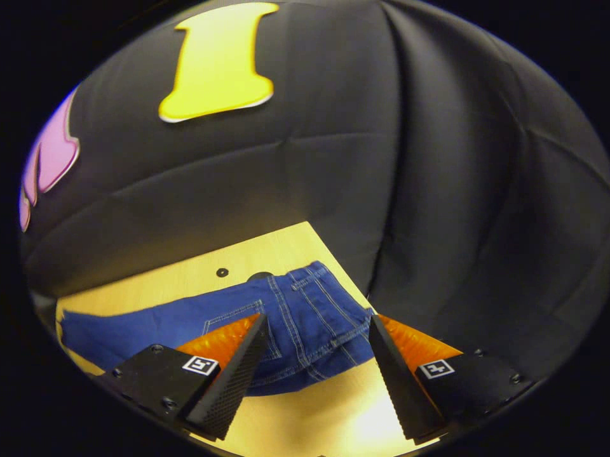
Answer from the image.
In this picture, how far from the camera is point x=290, y=365 in millimetres? Use a full sentence.
From the viewpoint of this photo, point x=290, y=365 is 169 millimetres away.

Is point x=359, y=271 nearer to the camera than the jeans at x=316, y=317, or the other way round? Use a full sentence.
Between point x=359, y=271 and the jeans at x=316, y=317, the nearer to the camera turns out to be the jeans at x=316, y=317.

Checking: how far is point x=303, y=158 from the jeans at x=316, y=317 in millimetres? Use a full sentence.
Between point x=303, y=158 and the jeans at x=316, y=317, the distance is 268 millimetres.

Looking at this photo, what's the depth of point x=234, y=365 in millimetres? Use a full sentence.
The camera sees point x=234, y=365 at a depth of 72 millimetres.

Tell me how far into the scene point x=265, y=182 sits, measured from the camera. (Unit: millimetres) Use a full sentence.
Point x=265, y=182 sits 320 millimetres from the camera.

What is the depth value of point x=342, y=120 in millimetres? Use a full sentence.
In this image, the depth of point x=342, y=120 is roughly 293 millimetres.

